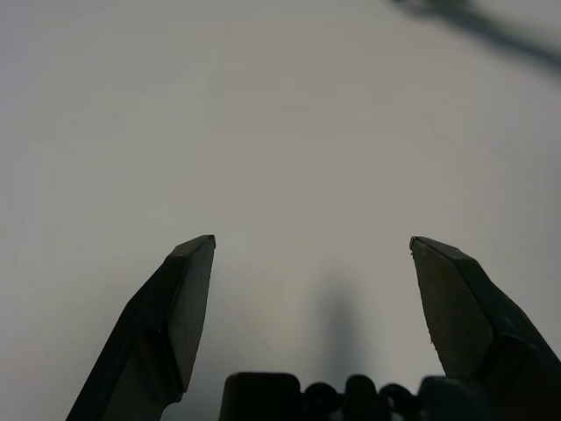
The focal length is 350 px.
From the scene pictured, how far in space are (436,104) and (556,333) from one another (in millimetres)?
160

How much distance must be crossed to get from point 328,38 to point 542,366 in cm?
27.1

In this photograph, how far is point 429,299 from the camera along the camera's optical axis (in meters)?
0.105

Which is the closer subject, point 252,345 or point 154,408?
point 154,408

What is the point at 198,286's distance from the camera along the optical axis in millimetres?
100

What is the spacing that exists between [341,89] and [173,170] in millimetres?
131

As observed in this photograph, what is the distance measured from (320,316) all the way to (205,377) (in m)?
0.054

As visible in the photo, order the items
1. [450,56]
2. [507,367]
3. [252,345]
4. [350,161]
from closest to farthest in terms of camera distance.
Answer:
[507,367]
[252,345]
[350,161]
[450,56]

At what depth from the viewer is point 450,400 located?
61 mm

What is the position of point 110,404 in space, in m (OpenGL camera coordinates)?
(-0.029, -0.033, -0.059)

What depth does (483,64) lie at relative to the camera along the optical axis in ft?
0.926

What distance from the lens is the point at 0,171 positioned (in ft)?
0.561

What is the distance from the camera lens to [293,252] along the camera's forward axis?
16.9 centimetres

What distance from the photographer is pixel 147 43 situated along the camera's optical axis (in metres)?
0.242

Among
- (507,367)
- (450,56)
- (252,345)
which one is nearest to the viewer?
(507,367)

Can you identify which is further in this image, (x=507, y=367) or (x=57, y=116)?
(x=57, y=116)

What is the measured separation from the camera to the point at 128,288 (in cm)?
14.9

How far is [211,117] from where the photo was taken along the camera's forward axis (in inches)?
8.32

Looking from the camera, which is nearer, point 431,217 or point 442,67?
point 431,217

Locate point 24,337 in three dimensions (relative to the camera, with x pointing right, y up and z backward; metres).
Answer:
(-0.098, -0.048, -0.132)

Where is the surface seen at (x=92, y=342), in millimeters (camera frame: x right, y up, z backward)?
(-74, -51, -135)

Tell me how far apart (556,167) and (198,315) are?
24.3cm

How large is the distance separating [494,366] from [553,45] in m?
0.363
